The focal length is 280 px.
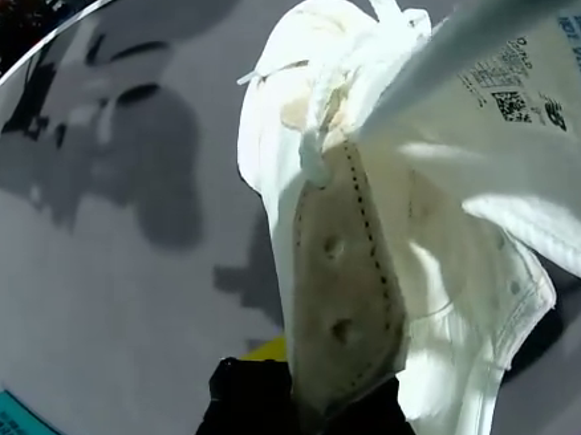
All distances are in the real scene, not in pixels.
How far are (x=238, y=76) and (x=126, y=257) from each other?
167 millimetres

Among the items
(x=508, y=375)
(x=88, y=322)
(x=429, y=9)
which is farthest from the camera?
(x=88, y=322)

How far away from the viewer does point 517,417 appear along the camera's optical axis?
0.471 feet

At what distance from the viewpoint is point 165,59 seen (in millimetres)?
208

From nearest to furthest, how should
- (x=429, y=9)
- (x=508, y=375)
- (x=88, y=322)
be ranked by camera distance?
(x=508, y=375)
(x=429, y=9)
(x=88, y=322)

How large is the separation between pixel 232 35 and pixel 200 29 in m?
0.037

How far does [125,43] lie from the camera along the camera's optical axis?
0.720ft

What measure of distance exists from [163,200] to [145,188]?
0.022 m

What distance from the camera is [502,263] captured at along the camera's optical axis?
0.171 metres

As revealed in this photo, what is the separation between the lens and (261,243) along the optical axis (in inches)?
7.26

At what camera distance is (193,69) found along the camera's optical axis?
0.202 metres

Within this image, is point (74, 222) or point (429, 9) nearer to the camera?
point (429, 9)

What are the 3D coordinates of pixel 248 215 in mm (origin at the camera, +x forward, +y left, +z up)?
(187, 28, 1)

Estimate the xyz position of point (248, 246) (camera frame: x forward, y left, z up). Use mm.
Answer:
(186, 28, -19)

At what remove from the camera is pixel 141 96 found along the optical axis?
0.681 ft

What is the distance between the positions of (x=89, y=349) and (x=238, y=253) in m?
0.197

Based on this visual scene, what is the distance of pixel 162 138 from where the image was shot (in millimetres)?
201

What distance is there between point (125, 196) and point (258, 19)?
0.186 metres

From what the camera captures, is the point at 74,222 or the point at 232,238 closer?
the point at 232,238

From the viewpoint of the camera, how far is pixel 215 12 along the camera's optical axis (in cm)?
20.5

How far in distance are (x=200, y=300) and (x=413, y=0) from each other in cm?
31.2

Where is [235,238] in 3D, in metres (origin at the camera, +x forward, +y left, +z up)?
(0.187, 0.037, -0.014)
